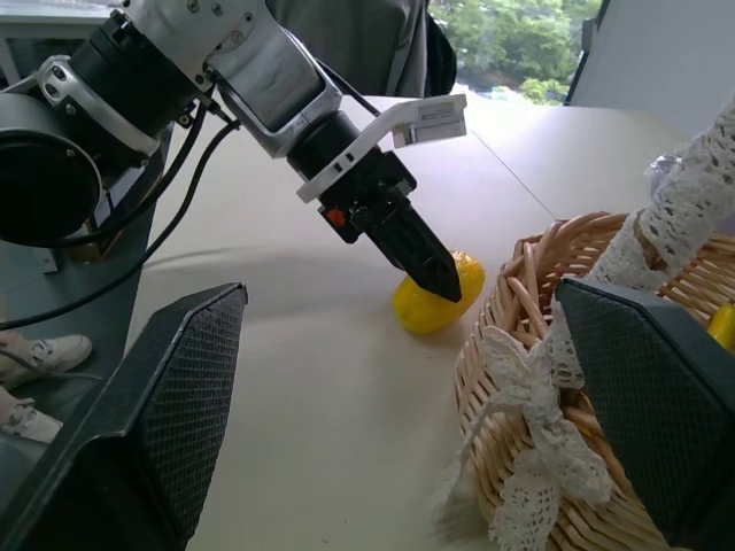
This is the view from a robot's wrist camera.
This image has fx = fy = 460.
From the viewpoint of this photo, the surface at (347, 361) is 29 centimeters away.
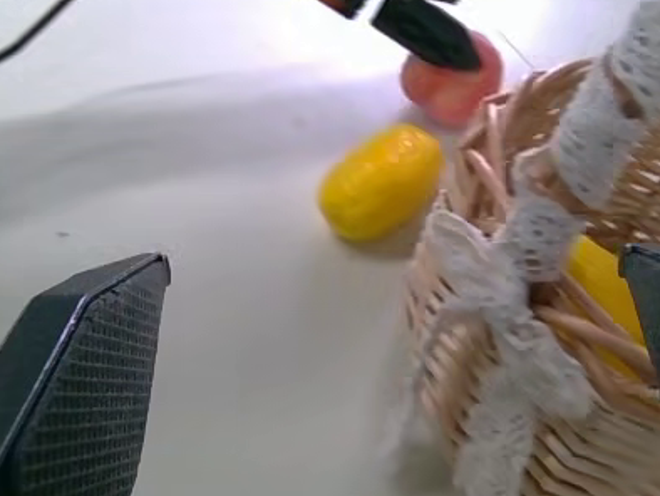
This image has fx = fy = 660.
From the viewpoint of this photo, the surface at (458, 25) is 37 centimeters away.
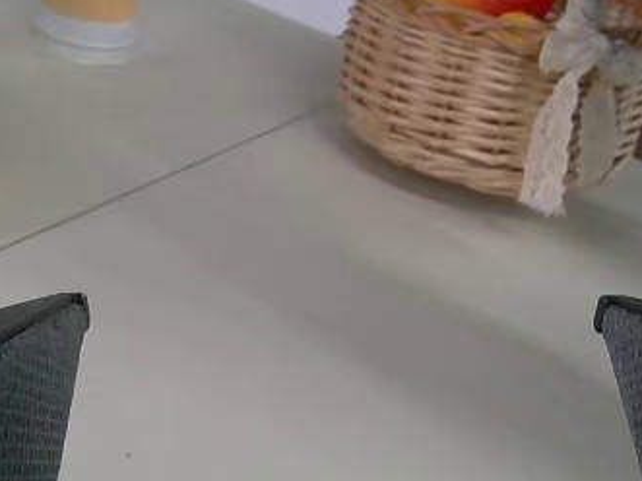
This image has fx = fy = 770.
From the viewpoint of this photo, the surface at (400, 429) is 28 centimeters away.
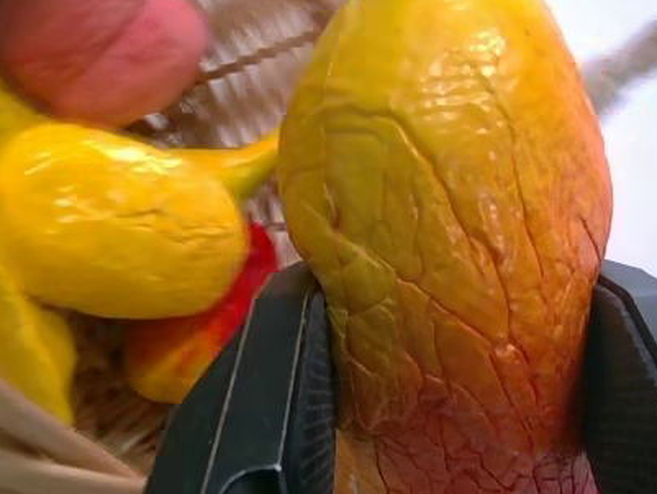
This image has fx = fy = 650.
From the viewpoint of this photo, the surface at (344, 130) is 7 centimeters away.
